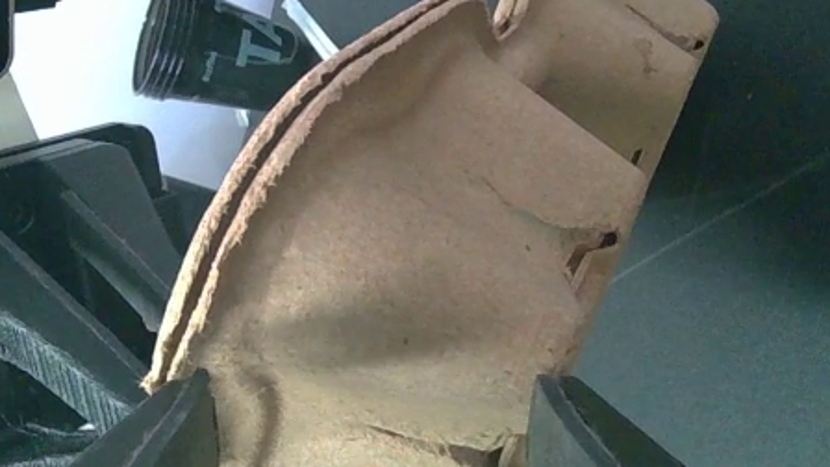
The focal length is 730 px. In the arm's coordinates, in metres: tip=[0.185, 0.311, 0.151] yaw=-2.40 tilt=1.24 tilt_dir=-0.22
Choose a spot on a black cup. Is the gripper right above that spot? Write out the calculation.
Black cup: pixel (204, 50)
Spot straight below the gripper: (480, 424)
Offset right in the picture ≈ -0.325 m
Offset up in the picture ≈ 0.269 m
Picture right, in the arm's axes = (cos(yaw), sin(yaw)) = (cos(-2.40), sin(-2.40)) = (-0.737, -0.675)
Picture up, in the arm's axes = (-sin(yaw), cos(yaw)) = (0.675, -0.737)
Move = offset right · picture right + offset up · picture up = -0.325 · (-0.737, -0.675) + 0.269 · (0.675, -0.737) = (0.421, 0.021) m
Goal = tip + move = (0.185, 0.311) + (0.421, 0.021) = (0.606, 0.332) m
Distance to move = √(0.421² + 0.021²) = 0.422 m
Lined up (within 0.02 m)? 0.422 ≥ 0.02, so no
